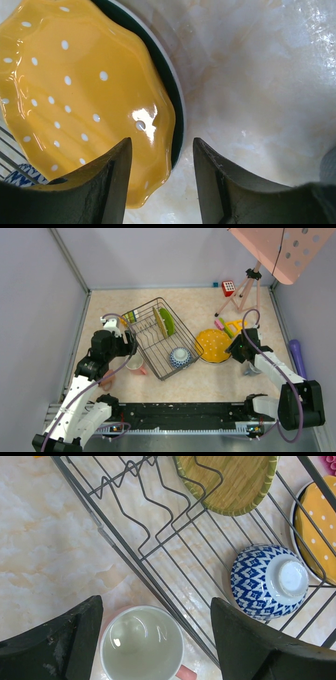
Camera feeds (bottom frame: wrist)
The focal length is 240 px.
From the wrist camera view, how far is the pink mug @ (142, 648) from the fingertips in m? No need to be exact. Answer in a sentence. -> Right now, the pink mug @ (142, 648) is 0.18 meters from the gripper tips.
